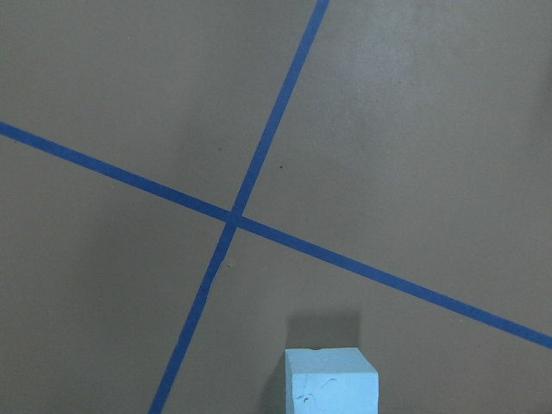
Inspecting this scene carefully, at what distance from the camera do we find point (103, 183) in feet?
1.102

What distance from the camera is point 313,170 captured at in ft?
1.130

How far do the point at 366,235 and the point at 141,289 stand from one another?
19.6 centimetres

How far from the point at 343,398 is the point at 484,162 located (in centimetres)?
23.3

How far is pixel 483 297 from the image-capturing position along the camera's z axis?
13.60 inches

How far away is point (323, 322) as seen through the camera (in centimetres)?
33.9

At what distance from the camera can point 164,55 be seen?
0.344 metres

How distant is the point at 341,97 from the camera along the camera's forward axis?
349 mm

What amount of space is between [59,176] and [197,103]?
13.1 centimetres

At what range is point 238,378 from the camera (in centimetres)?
33.3

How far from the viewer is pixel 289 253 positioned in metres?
0.340

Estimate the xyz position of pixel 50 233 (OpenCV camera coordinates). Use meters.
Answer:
(-0.189, 0.023, 0.332)

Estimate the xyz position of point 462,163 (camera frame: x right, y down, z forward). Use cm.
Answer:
(16.4, -3.7, 35.0)

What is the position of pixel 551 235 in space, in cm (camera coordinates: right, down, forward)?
(24.4, 2.7, 35.1)

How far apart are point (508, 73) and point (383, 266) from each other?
207 mm

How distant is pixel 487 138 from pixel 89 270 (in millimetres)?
363

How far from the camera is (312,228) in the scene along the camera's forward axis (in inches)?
13.46

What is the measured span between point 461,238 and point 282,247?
0.513ft
